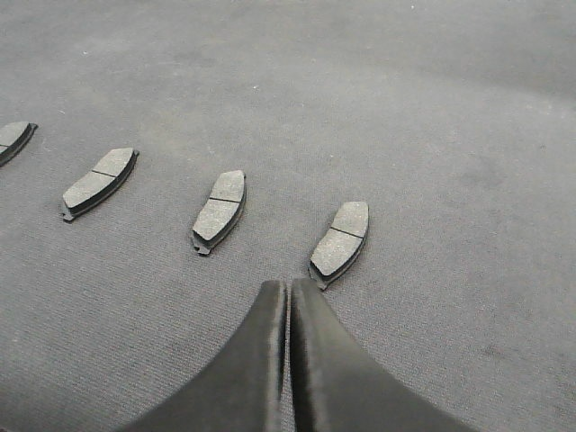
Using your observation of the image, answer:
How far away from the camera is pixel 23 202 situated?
447mm

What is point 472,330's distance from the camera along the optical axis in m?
0.36

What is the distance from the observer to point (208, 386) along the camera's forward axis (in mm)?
71

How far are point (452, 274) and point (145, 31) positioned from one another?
0.62 meters

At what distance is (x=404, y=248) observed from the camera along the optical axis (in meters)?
0.42

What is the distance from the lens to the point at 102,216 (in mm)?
437

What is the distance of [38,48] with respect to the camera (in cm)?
68.6

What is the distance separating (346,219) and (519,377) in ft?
0.61

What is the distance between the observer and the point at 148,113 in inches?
22.24

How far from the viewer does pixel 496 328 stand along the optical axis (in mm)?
359

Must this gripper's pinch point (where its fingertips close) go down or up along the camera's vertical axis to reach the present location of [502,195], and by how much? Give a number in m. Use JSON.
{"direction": "up", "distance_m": 0.036}

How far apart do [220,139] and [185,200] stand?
4.19 inches

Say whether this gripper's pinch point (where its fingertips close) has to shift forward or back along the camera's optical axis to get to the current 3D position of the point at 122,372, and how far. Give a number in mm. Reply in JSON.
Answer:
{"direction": "forward", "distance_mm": 208}

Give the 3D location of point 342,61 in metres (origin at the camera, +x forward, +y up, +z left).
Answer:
(0.683, 0.214, -0.079)

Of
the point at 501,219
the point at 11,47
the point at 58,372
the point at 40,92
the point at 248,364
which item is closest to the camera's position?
the point at 248,364

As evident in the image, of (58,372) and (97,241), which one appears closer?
(58,372)

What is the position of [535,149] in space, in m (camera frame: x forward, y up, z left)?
(0.534, 0.062, -0.289)

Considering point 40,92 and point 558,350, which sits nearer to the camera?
point 558,350

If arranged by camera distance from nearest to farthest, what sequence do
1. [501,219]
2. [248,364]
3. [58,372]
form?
[248,364] → [58,372] → [501,219]

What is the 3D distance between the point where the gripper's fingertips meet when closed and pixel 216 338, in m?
0.25

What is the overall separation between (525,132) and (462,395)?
36.7 cm

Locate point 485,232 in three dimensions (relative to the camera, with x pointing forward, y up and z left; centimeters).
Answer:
(43.4, -3.0, -18.8)

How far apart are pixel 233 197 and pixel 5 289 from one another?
209mm

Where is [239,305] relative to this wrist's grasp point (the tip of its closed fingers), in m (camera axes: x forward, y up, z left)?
(0.249, -0.056, 0.042)

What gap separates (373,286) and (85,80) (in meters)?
0.49

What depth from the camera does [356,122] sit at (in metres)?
0.56

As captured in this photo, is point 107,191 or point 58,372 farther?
point 107,191
